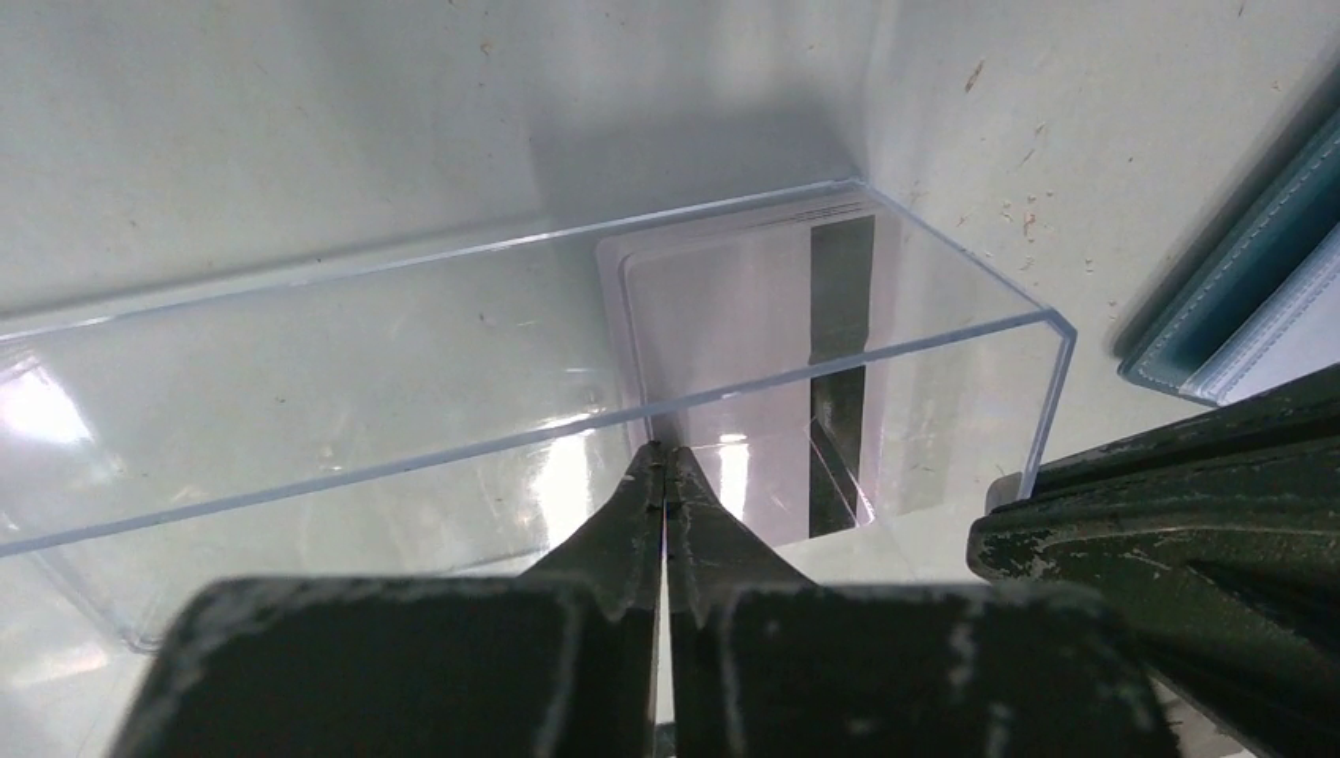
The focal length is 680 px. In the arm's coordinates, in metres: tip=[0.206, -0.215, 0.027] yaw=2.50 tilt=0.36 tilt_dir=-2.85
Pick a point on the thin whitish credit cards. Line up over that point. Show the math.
Thin whitish credit cards: at (730, 356)
Going straight down, the gripper lands at: (650, 417)
Offset right in the image ~ 0.014 m
Offset up in the image ~ 0.025 m
Image right, in the arm's axes = (cos(yaw), sin(yaw)) = (cos(2.50), sin(2.50)) = (-0.801, 0.598)
Image up, in the arm's axes = (-sin(yaw), cos(yaw)) = (-0.598, -0.801)
Move = offset right * image right + offset up * image up = 0.014 * (-0.801, 0.598) + 0.025 * (-0.598, -0.801) = (-0.026, -0.012) m
New position = tip + move = (0.206, -0.215) + (-0.026, -0.012) = (0.180, -0.227) m
Distance to move = sqrt((-0.026)**2 + (-0.012)**2) = 0.029 m
Lined up before the move (within 0.02 m)? 0.029 >= 0.02, so no
